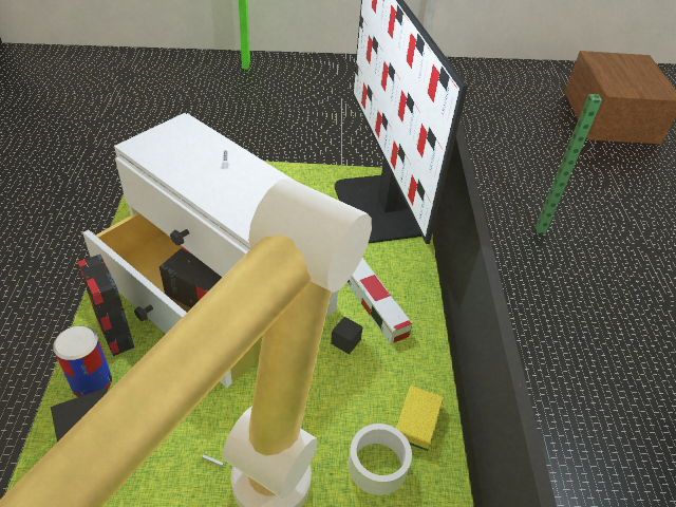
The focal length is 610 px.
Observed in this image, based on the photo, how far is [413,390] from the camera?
1036 mm

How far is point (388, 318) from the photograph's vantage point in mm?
1127

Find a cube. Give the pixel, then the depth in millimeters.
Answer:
(346, 335), 1094 millimeters

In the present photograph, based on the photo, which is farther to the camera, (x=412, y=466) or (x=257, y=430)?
(x=412, y=466)

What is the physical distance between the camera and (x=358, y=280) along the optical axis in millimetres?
1190

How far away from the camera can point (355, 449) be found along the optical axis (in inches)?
36.74

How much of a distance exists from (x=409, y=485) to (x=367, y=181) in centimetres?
74.4

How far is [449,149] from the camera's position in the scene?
0.978 metres

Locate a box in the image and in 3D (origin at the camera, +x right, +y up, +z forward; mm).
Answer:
[379, 304], at (79, -97, 1150)

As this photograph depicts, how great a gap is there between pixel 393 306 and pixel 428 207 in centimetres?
20.0

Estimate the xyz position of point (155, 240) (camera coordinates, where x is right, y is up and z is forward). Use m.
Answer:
(-0.382, 0.028, 1.270)

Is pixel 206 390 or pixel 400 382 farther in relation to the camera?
pixel 400 382

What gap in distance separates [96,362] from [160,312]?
0.140 metres

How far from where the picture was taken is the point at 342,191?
1427 millimetres

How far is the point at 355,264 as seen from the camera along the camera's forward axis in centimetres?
67.2

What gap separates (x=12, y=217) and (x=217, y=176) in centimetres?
196.3

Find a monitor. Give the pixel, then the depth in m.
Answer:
(402, 120), 1.163 m

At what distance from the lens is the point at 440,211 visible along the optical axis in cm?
142.8

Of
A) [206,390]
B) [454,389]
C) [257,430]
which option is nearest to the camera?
[206,390]

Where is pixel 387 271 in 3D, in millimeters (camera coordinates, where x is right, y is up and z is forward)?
(103, -39, 1268)
